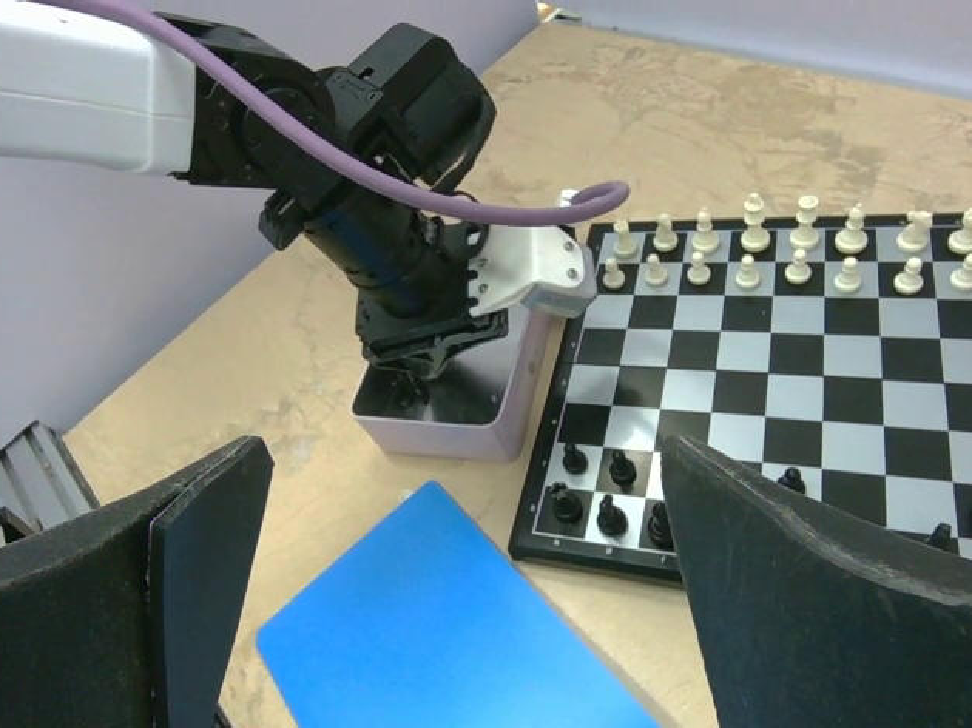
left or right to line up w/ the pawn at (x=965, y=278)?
For alignment with the pawn at (x=965, y=278), the direction of travel is right.
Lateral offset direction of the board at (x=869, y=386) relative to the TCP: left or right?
Compared with the jaws, the board at (x=869, y=386) is off to the right.
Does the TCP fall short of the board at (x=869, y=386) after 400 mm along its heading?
Nope.
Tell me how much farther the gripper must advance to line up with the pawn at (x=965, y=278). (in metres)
Along where the gripper points, the separation between its tips and the pawn at (x=965, y=278) is 0.225 m.
